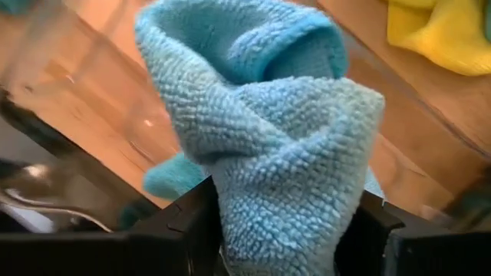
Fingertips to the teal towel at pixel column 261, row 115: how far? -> Around 1.9 in, I'd say.
